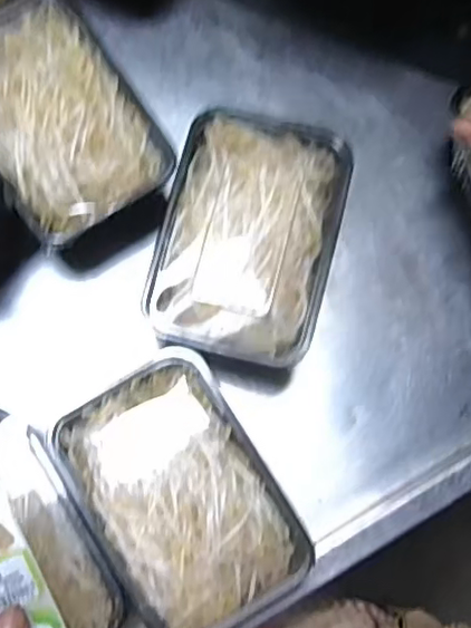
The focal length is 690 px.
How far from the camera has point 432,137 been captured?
1.963 ft

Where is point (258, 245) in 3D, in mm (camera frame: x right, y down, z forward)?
(15, -47, 502)

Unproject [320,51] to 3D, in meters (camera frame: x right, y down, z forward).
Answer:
(0.071, -0.221, 0.622)

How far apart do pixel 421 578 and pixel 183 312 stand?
0.921 meters

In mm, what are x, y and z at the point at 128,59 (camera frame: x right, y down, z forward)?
(-92, -213, 604)

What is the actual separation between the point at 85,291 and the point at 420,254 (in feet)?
0.884

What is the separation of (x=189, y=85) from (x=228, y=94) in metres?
0.035

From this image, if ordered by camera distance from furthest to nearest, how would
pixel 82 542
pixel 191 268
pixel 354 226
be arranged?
pixel 354 226, pixel 191 268, pixel 82 542

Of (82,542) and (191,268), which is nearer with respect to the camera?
(82,542)

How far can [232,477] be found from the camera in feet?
1.520

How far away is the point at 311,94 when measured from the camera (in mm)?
608

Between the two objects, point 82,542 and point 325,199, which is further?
point 325,199

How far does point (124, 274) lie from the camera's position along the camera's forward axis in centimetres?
55.6

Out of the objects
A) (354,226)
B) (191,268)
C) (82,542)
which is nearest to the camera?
(82,542)

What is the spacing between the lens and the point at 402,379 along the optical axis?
21.83 inches

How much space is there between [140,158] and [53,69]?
95mm

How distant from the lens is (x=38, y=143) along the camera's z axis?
0.509 meters

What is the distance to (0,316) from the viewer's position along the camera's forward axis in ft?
1.777

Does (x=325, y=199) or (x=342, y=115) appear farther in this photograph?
(x=342, y=115)

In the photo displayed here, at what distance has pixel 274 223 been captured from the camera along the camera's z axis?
1.660 ft

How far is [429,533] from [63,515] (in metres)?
0.922

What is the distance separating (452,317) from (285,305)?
0.500 feet

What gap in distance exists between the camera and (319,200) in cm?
52.2
